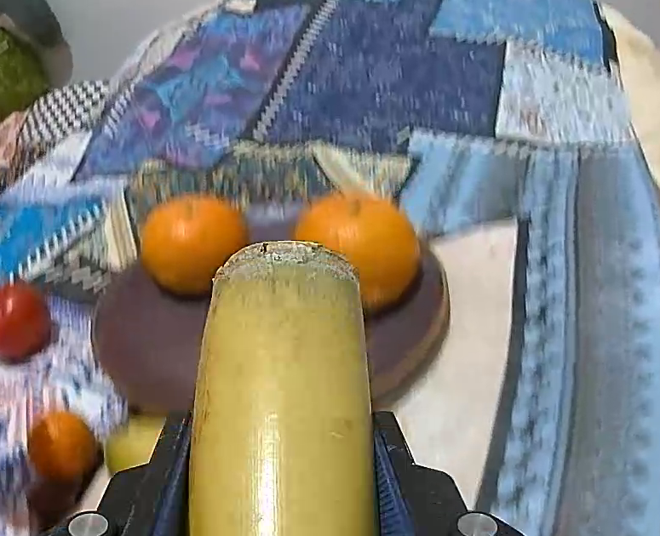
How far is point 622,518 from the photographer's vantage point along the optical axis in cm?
16.3

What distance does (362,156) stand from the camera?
16.47 inches

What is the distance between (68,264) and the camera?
358 mm

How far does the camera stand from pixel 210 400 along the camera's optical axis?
3.96 inches

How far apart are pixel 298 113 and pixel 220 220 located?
209mm

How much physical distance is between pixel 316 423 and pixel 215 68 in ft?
1.75

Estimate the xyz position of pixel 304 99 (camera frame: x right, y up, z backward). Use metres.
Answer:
(-0.022, 0.158, -0.478)

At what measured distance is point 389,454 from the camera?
0.316 ft

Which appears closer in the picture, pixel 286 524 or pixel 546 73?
pixel 286 524

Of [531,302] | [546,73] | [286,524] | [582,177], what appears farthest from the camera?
[546,73]

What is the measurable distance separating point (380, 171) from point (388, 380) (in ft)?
0.71

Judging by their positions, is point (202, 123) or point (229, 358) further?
point (202, 123)

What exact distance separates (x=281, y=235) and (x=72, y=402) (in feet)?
0.53

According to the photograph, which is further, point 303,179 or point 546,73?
point 546,73

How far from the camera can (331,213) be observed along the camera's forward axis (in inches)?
10.69

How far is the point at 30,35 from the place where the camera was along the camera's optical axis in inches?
53.50

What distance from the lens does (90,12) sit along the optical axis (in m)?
1.41

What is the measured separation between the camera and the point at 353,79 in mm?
491

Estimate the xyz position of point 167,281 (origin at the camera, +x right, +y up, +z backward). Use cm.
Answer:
(-9.4, -0.7, -29.6)

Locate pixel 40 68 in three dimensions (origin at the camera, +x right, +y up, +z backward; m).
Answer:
(-0.953, 0.695, -1.495)

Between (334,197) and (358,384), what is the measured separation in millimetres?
186

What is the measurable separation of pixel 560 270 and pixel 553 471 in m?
0.11

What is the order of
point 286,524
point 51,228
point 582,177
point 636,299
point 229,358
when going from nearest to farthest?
point 286,524 → point 229,358 → point 636,299 → point 582,177 → point 51,228
